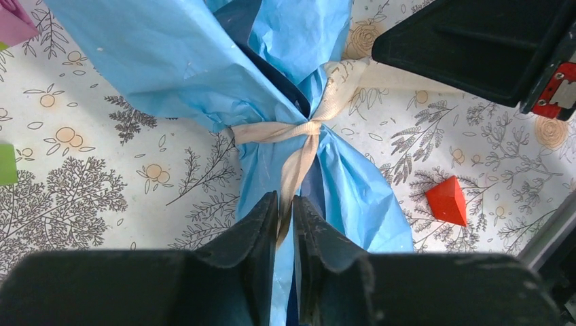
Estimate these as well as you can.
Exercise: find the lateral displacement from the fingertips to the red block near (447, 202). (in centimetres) right by 12.5
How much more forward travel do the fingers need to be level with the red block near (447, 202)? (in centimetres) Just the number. 4.3
